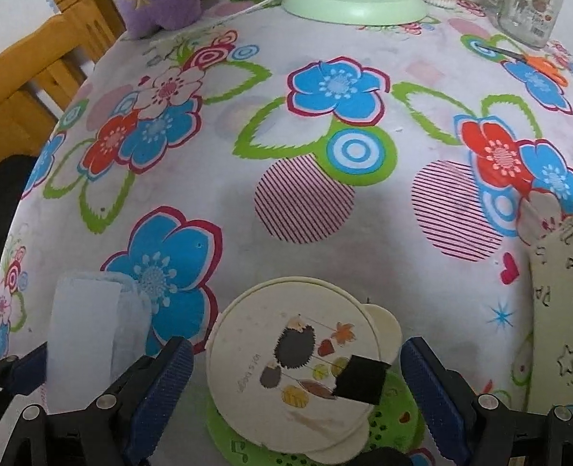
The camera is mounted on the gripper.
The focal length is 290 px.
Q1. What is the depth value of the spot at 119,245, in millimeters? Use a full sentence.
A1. Relative to the camera, the spot at 119,245 sits at a depth of 167 mm.

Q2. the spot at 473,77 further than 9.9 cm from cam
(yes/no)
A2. Yes.

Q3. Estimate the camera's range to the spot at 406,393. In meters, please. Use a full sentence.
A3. From the lens, the spot at 406,393 is about 0.105 m away.

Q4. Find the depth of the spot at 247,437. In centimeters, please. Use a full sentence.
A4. The distance between the lens and the spot at 247,437 is 9.8 cm.

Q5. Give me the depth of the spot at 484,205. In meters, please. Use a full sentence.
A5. The spot at 484,205 lies at roughly 0.143 m from the camera.

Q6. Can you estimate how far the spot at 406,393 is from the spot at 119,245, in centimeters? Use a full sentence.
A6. The estimated distance from the spot at 406,393 to the spot at 119,245 is 18.1 cm.

